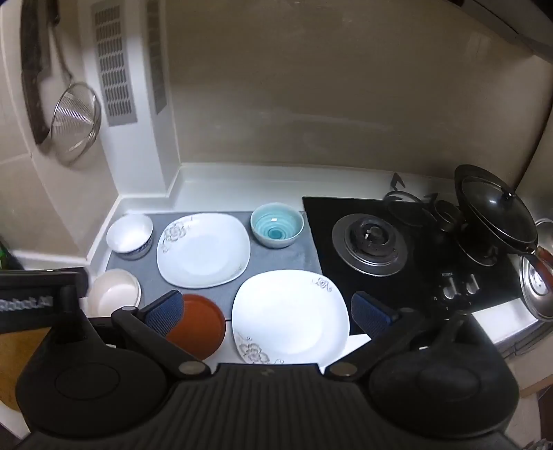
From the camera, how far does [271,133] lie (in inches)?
26.25

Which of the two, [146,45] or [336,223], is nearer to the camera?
[146,45]

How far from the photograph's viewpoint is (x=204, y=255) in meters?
0.552

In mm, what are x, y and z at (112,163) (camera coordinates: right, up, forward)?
(-391, 167, 528)

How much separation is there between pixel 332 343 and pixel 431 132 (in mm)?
636

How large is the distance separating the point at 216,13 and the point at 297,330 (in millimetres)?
713

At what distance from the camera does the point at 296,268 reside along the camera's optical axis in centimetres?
53.7

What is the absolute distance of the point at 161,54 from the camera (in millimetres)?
417

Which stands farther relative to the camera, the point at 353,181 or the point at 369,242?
the point at 353,181

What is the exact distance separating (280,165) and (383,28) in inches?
19.14

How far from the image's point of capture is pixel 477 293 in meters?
0.473

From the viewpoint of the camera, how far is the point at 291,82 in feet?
1.840

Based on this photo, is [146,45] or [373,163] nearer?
[146,45]

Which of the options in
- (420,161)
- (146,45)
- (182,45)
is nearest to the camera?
(146,45)

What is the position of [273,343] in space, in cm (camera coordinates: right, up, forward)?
(0.3, -19.6, 42.1)

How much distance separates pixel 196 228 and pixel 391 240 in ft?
1.505

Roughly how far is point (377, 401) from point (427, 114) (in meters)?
0.763

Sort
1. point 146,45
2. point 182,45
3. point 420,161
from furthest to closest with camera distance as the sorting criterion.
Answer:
1. point 420,161
2. point 182,45
3. point 146,45

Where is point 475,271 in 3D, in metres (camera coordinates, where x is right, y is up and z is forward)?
(0.543, -0.107, 0.523)

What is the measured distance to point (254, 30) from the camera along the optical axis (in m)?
0.467

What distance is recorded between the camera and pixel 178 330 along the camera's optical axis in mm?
426

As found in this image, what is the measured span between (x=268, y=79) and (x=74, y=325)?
2.110 ft

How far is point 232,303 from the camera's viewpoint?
47.6cm
